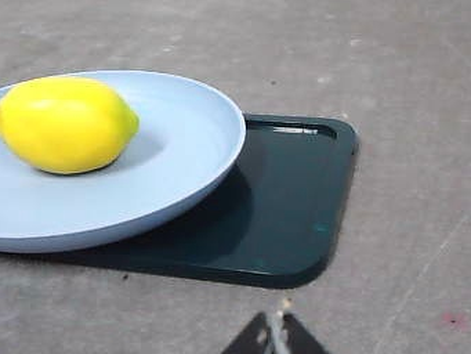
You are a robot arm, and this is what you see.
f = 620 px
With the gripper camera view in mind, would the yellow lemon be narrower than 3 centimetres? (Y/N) N
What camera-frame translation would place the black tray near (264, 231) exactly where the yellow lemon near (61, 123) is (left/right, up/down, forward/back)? left 11.1 centimetres, then up 5.9 centimetres, then forward 1.1 centimetres
